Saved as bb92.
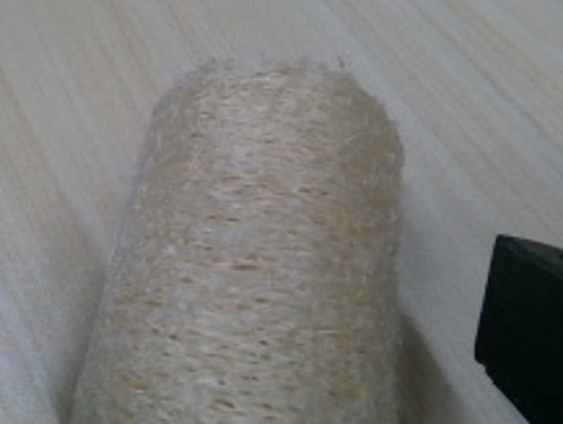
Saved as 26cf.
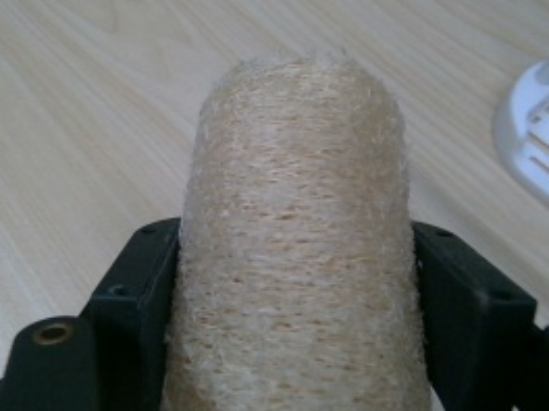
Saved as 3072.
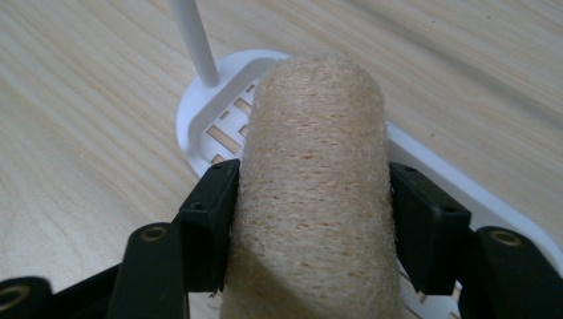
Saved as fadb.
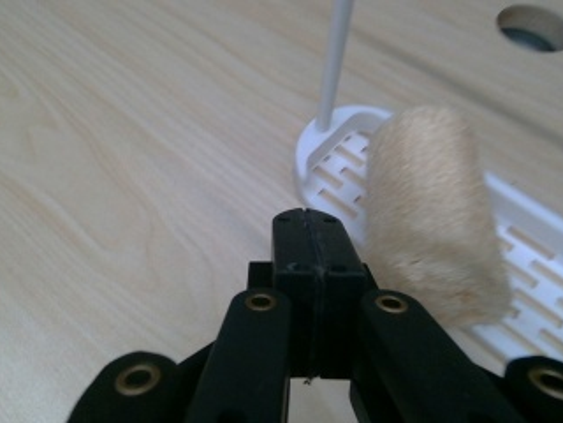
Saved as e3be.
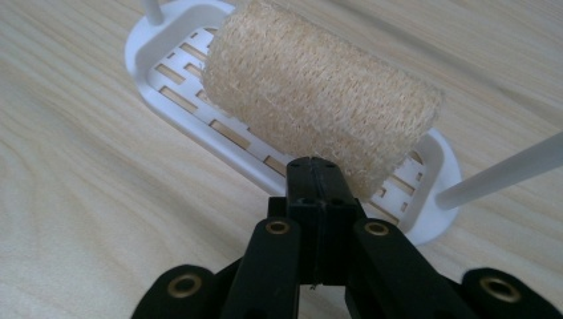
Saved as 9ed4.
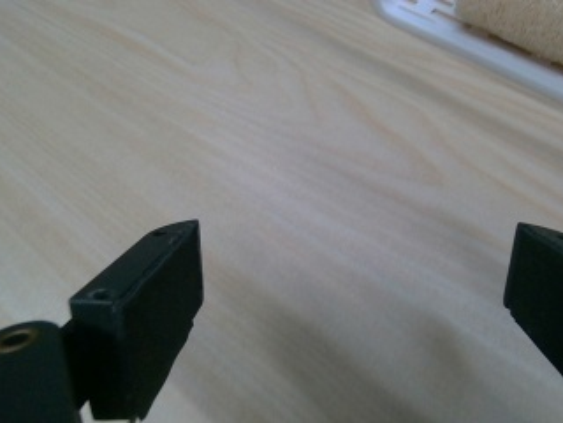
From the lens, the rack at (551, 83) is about 15.8 centimeters away.
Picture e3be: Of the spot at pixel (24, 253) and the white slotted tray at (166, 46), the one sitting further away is the white slotted tray at (166, 46).
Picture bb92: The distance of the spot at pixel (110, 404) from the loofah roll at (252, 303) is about 2.2 centimeters.
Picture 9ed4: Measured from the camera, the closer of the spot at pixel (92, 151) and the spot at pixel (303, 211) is the spot at pixel (303, 211).
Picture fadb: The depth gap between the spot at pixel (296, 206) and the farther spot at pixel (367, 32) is 6.2 centimeters.
